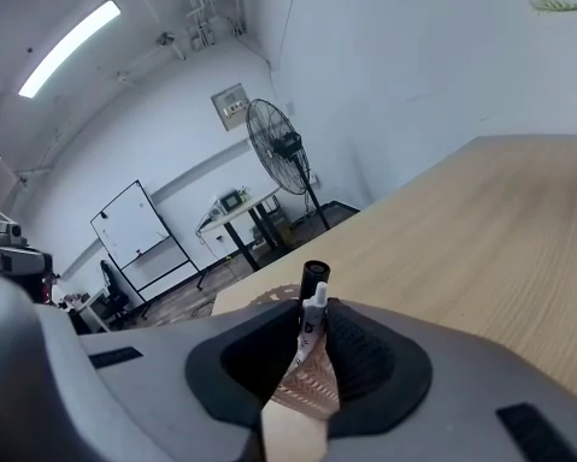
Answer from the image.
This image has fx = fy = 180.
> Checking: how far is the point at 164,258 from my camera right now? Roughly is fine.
Around 9 ft.
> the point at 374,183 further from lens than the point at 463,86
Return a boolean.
True
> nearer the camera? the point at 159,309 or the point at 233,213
The point at 233,213.
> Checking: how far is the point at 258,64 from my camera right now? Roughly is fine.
Around 6 ft.
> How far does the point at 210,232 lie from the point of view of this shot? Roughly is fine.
Around 9 ft.
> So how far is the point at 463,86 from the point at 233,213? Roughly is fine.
Around 6 ft.
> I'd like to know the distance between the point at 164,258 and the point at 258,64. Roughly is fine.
Around 10 ft.
